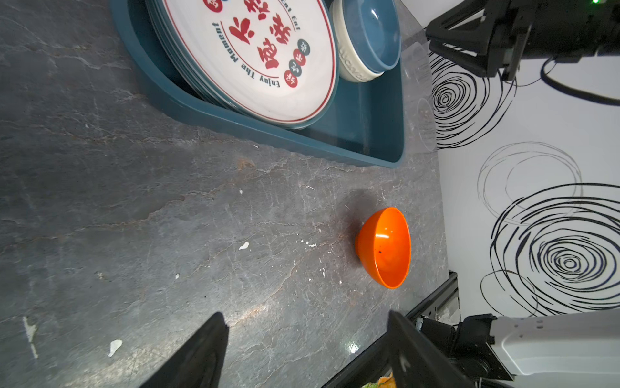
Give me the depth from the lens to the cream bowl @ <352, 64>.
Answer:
Approximately 12 inches.
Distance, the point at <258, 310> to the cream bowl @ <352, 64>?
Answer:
Around 12 inches.
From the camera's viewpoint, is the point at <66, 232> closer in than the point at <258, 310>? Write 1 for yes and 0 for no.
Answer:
1
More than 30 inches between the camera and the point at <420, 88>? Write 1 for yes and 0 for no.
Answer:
0
